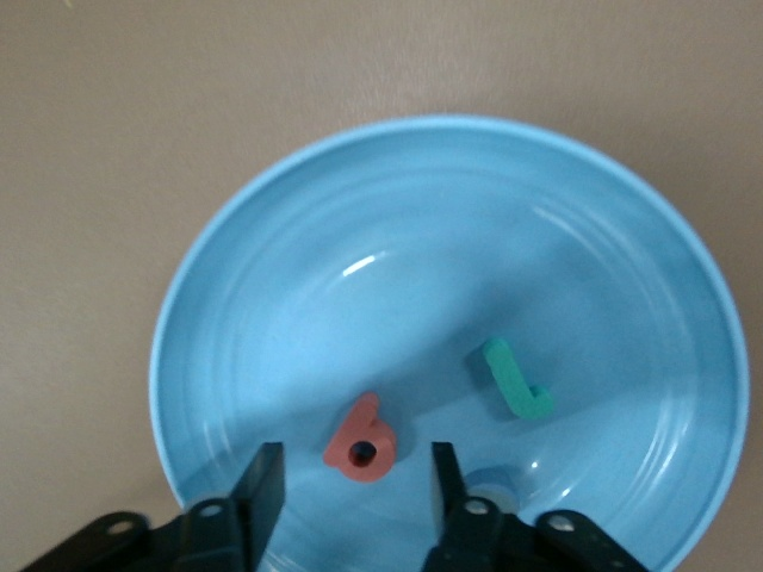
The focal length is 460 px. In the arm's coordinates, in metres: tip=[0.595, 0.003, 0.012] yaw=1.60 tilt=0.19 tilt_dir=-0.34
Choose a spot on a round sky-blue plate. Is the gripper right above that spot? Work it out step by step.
Round sky-blue plate: at (358, 215)
Where the gripper would land: (358, 454)
Offset right in the image ≈ 0.002 m
Offset up in the image ≈ 0.087 m
Image right, in the arm's axes = (cos(yaw), sin(yaw)) = (cos(1.60), sin(1.60)) = (-0.029, 1.000)
Image up, in the arm's axes = (-sin(yaw), cos(yaw)) = (-1.000, -0.029)
Move = offset right × image right + offset up × image up = 0.002 × (-0.029, 1.000) + 0.087 × (-1.000, -0.029) = (-0.087, -0.001) m
New position = tip + move = (0.595, 0.003) + (-0.087, -0.001) = (0.508, 0.002) m
Length of the move = √((-0.087)² + (-0.001)²) = 0.087 m
Lined up (within 0.02 m)? 0.087 ≥ 0.02, so no
